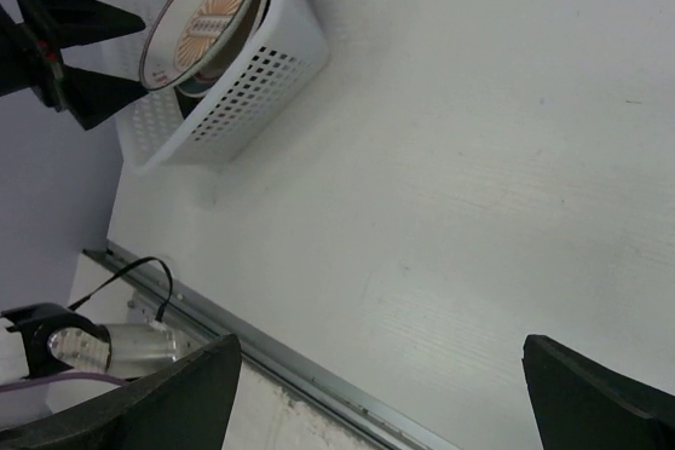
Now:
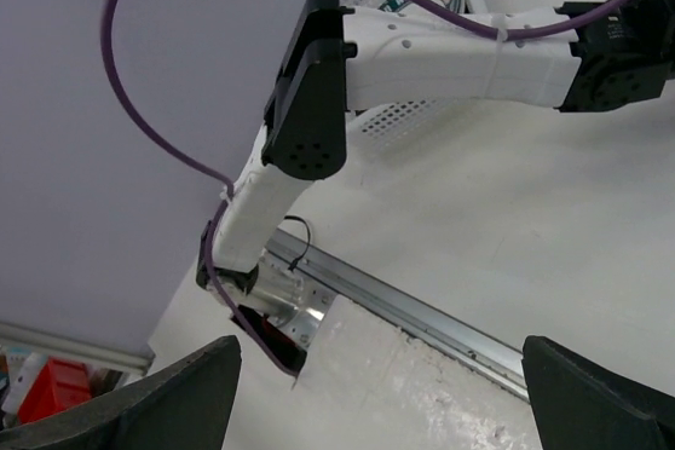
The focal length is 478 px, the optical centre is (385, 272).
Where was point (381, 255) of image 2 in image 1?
[248, 295]
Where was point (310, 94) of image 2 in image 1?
moved
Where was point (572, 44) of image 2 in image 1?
moved
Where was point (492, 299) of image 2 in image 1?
[369, 351]
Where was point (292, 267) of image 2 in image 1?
[159, 316]
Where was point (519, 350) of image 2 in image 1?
[405, 416]
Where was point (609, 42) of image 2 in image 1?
moved
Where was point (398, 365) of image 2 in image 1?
[285, 434]
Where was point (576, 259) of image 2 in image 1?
[452, 299]
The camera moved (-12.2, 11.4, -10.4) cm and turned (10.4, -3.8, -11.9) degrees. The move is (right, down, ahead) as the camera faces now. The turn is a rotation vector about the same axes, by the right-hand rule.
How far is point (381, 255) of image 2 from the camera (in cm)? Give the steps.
In image 1: (248, 295)
Lens distortion: small
With the camera's turn undone = (248, 295) rotated by (-10.4, 3.8, 11.9) degrees = (268, 356)
Parallax in x = 268 - 381 = -113 px
Pixels from centre = 268 - 385 = -117 px
Depth = (focal length * move right - pixels from centre * move ahead) / parallax = (478 * (-12.2) - (-117) * (-10.4)) / (-113) = (-5831.6 - 1216.8) / (-113) = -7048.4 / (-113) = 62.4 cm
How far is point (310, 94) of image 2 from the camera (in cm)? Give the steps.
In image 1: it moved, so can't triangulate
Estimated depth ≈ 34.9 cm
